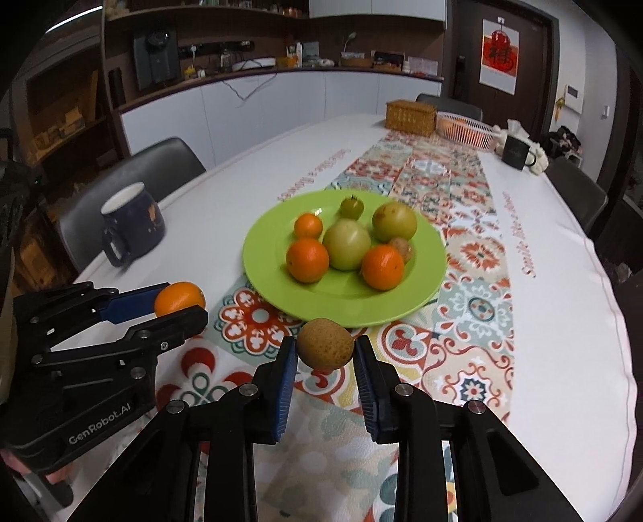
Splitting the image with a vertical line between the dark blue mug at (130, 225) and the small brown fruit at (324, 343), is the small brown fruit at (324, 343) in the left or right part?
right
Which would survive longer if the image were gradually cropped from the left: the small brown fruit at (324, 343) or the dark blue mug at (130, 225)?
the small brown fruit
